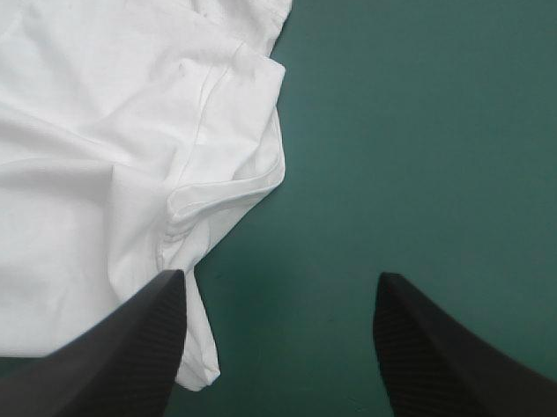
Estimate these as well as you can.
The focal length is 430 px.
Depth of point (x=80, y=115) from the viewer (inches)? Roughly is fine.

roughly 12 in

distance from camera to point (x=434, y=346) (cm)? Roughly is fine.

roughly 8 cm

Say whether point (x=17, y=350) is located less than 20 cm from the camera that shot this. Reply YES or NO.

NO

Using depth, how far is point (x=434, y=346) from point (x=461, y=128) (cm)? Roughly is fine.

roughly 30 cm

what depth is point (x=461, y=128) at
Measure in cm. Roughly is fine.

roughly 35 cm

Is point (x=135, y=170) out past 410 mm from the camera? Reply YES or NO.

NO

